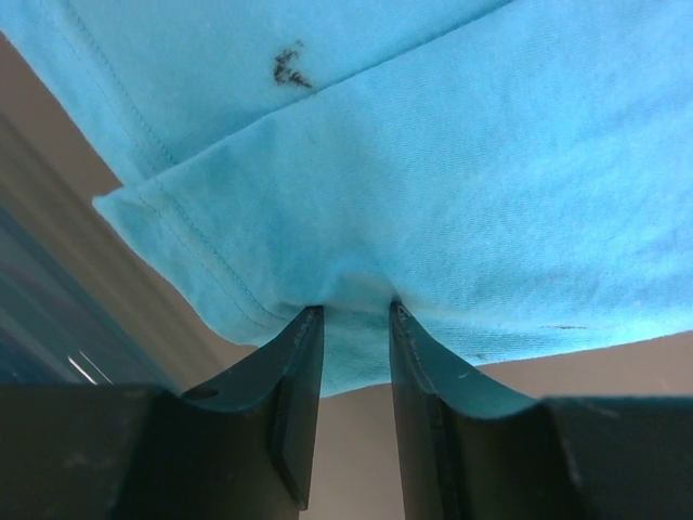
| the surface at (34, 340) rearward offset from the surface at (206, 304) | 6.7 cm. |
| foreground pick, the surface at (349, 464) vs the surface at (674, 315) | The surface at (674, 315). |
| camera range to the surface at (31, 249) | 17.5 cm. |
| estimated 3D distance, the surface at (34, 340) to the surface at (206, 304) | 13.1 cm. |
